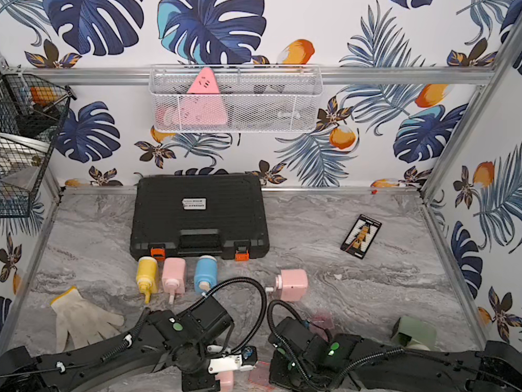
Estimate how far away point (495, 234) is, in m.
0.967
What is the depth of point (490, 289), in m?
0.985
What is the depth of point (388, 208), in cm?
120.7
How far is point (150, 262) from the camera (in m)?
0.986
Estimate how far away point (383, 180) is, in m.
1.273
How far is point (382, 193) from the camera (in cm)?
127.2
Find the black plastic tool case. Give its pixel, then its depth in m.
(182, 212), 1.088 m
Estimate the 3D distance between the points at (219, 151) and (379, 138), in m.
0.465
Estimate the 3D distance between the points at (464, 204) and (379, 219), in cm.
22.4
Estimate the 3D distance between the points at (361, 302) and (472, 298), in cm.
32.7
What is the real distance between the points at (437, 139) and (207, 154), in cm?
67.5
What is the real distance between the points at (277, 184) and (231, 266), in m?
0.365
